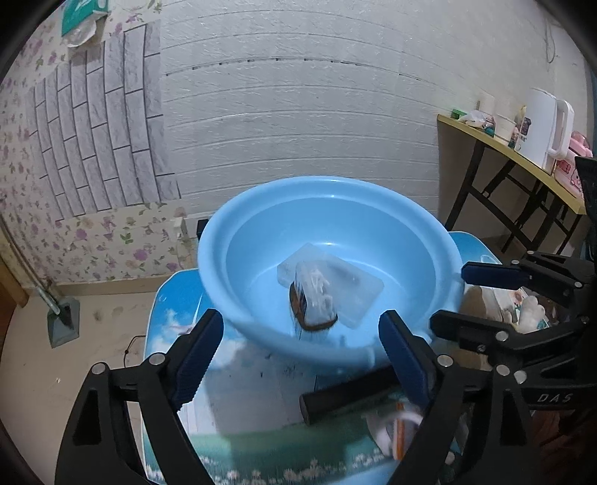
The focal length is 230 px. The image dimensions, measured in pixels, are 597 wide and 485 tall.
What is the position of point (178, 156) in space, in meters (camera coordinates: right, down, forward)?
(-0.360, -0.276, 0.570)

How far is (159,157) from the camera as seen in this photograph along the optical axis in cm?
55.3

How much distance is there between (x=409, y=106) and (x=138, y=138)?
2.787 feet

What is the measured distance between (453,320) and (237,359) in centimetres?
19.3

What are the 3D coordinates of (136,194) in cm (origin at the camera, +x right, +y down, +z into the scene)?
(-54.4, -18.3, 60.6)

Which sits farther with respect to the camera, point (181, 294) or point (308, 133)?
point (308, 133)

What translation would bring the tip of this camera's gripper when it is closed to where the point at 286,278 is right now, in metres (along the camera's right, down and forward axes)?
(-0.016, 0.001, 0.144)

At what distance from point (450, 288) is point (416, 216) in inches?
4.65

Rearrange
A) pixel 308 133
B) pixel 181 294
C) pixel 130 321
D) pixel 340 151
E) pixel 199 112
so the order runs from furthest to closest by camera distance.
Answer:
1. pixel 130 321
2. pixel 340 151
3. pixel 308 133
4. pixel 199 112
5. pixel 181 294

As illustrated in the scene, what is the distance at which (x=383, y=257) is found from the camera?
0.968 feet

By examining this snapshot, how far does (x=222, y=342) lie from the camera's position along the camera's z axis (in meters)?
0.218

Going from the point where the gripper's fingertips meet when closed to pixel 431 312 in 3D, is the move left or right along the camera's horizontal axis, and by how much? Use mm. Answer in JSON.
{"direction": "right", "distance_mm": 103}

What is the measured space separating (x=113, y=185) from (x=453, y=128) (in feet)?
4.070

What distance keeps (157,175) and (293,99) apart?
468 millimetres

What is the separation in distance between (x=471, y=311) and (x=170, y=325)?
0.322 m

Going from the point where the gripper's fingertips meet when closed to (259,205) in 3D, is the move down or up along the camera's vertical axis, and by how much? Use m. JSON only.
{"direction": "up", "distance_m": 0.089}

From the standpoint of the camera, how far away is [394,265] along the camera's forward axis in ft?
0.918

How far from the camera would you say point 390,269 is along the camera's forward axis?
28.6 centimetres

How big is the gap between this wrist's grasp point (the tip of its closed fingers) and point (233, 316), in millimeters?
43

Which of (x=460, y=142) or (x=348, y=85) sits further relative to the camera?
(x=460, y=142)

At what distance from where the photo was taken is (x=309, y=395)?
0.129 meters

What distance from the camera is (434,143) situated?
681 mm

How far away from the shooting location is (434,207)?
0.899m

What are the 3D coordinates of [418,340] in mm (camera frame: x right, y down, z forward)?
(49, 37, 80)

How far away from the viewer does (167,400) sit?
0.049m

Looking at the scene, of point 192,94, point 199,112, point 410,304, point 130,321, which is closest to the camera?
point 410,304

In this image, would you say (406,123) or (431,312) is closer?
(431,312)
